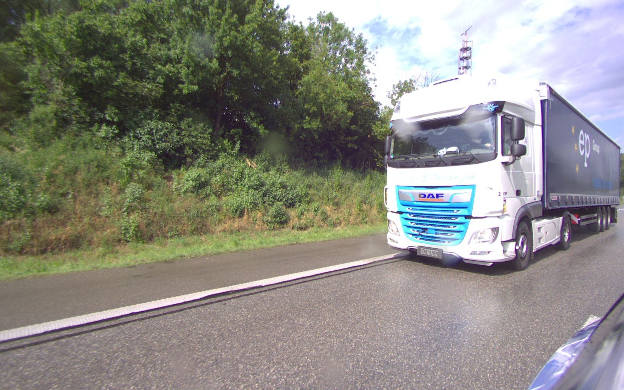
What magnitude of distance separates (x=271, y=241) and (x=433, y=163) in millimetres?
5495

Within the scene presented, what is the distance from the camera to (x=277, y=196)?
14366 mm

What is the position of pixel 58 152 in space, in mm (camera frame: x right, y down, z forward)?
(-8793, -1317, 11385)

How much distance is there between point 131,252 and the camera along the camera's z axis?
9113 millimetres

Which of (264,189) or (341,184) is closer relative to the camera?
(264,189)

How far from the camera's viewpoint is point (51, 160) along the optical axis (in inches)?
417

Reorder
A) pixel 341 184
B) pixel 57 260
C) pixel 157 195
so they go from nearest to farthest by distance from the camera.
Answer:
pixel 57 260 < pixel 157 195 < pixel 341 184

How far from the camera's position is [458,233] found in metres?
6.24

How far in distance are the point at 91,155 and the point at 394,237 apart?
10534mm

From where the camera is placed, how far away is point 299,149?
2140cm

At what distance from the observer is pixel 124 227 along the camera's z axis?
376 inches

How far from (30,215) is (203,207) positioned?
189 inches

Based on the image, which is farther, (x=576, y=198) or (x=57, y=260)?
(x=576, y=198)

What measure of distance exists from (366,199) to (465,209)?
1209cm

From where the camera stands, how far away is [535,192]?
6.83 m

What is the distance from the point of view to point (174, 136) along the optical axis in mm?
13704

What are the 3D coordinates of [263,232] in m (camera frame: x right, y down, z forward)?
(-1.72, 1.53, 12.44)

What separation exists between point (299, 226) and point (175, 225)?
197 inches

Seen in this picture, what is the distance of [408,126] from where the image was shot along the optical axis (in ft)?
23.6

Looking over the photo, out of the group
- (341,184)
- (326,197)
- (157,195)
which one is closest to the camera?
(157,195)

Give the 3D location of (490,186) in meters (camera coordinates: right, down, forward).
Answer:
(3.29, -0.09, 5.80)

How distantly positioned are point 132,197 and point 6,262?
3.49 meters

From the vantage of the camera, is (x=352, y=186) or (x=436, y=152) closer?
(x=436, y=152)
